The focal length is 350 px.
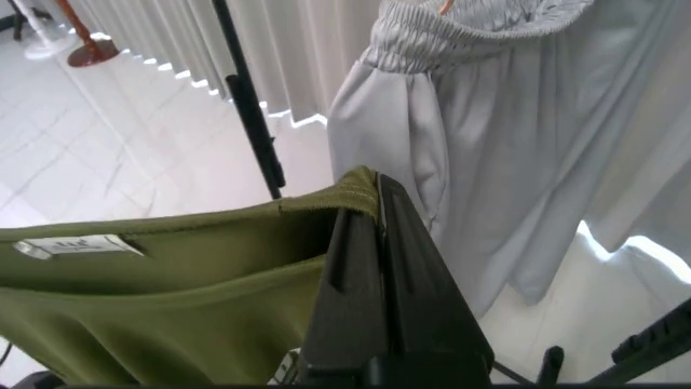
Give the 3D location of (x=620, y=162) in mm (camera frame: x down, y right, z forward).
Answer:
(-82, 762, 948)

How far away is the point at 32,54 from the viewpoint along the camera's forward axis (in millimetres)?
2783

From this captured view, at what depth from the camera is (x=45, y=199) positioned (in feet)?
5.102

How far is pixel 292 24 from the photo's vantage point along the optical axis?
1.385 meters

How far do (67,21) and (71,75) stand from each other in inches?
28.89

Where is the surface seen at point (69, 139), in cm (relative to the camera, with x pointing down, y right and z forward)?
(-28.7, -150.5, 187.3)

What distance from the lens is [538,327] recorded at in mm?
978

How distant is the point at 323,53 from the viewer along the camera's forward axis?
1.377m

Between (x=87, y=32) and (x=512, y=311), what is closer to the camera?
(x=512, y=311)

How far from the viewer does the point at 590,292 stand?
40.49 inches

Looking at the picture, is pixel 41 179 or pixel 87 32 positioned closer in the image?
pixel 41 179

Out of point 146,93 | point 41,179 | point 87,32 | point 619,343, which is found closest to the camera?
point 619,343

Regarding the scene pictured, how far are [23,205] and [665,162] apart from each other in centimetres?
234.8

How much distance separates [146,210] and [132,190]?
169 millimetres

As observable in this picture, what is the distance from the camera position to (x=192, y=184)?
5.074 feet

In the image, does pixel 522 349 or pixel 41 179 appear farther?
pixel 41 179

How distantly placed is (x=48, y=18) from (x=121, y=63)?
4.086ft

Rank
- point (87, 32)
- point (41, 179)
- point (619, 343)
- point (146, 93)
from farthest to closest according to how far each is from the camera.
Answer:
point (87, 32) → point (146, 93) → point (41, 179) → point (619, 343)

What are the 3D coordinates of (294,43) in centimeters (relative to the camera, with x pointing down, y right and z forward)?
(-62.1, -21.0, 144.8)

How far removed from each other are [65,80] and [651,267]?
3.356 m

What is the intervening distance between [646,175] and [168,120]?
81.56 inches

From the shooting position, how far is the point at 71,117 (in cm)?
203.5

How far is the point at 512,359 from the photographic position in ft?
3.044
